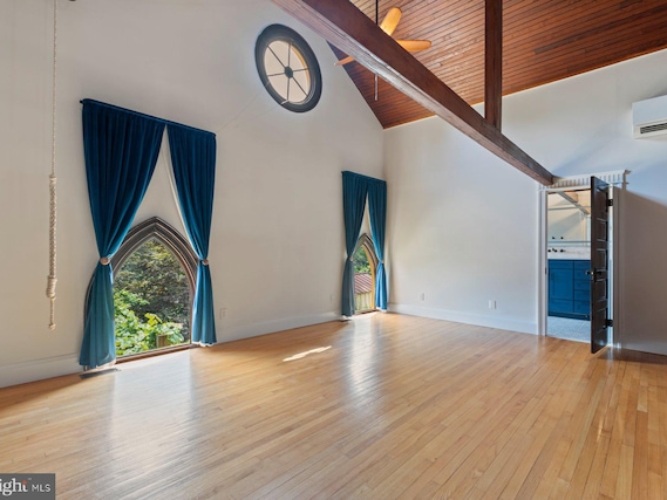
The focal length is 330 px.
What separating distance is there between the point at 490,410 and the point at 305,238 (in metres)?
3.60

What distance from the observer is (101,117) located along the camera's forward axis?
343 cm

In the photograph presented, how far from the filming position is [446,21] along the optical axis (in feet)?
14.7

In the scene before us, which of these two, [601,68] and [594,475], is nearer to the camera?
[594,475]

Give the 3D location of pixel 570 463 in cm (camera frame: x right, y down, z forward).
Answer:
(137, 123, 184)

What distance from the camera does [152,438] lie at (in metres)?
2.20

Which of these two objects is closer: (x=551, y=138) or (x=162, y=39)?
(x=162, y=39)

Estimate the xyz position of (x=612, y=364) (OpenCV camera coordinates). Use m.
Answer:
(3.07, 1.26, 3.47)

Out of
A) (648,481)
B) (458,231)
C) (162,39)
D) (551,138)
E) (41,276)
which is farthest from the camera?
(458,231)

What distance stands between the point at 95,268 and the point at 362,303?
174 inches

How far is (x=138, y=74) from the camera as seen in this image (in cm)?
375

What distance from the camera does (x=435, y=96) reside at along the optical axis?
93.1 inches

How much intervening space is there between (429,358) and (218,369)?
2.27 metres

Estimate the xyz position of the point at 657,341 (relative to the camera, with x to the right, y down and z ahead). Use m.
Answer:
(3.95, 1.11, 3.82)

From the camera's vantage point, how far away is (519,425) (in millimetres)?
2257

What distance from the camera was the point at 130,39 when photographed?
12.1 feet

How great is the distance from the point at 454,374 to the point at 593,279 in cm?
210

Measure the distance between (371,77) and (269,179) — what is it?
2.75 metres

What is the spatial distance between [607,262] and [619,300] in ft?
1.63

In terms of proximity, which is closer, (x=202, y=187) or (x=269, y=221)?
(x=202, y=187)

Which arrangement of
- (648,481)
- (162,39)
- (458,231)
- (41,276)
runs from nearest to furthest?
1. (648,481)
2. (41,276)
3. (162,39)
4. (458,231)

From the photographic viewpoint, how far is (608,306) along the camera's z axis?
13.4 feet

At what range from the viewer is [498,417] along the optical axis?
2.38 m
